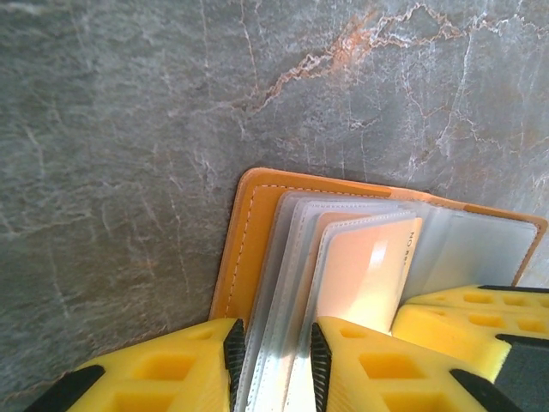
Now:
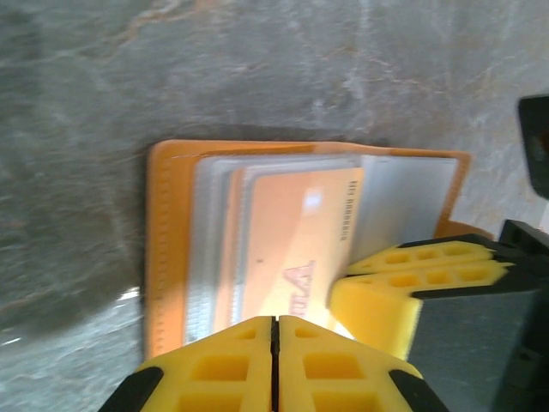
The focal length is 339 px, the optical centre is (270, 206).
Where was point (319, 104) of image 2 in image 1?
[413, 159]
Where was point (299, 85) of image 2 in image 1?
[401, 141]
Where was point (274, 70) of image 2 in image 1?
[383, 127]
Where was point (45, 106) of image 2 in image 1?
[196, 153]
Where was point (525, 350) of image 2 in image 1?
out of view
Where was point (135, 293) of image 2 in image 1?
hidden
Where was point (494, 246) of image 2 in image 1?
out of view
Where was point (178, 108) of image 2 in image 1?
[301, 159]
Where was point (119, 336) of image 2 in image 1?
hidden
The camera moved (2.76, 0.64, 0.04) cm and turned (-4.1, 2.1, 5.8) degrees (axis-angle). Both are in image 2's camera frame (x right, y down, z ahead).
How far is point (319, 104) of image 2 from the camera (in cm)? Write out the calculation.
Same point in image 1: (413, 159)
Lens distortion: small
With the camera's turn undone = (413, 159) rotated by (4.1, -2.1, -5.8) degrees = (394, 121)
Shift in x = 394 - 319 = 75 px
Pixels from centre = 394 - 270 = 124 px
Depth = (focal length * move right - pixels from centre * move ahead) / shift = (339 * 2.76 - 124 * 0.04) / 75 = (935.64 - 4.96) / 75 = 930.68 / 75 = 12.4 cm
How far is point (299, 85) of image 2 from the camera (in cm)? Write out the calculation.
Same point in image 1: (401, 141)
Lens distortion: small
With the camera's turn undone = (401, 141) rotated by (4.1, -2.1, -5.8) degrees = (381, 104)
Shift in x = 381 - 299 = 82 px
Pixels from centre = 381 - 270 = 111 px
Depth = (focal length * move right - pixels from centre * move ahead) / shift = (339 * 2.76 - 111 * 0.04) / 82 = (935.64 - 4.44) / 82 = 931.2 / 82 = 11.4 cm
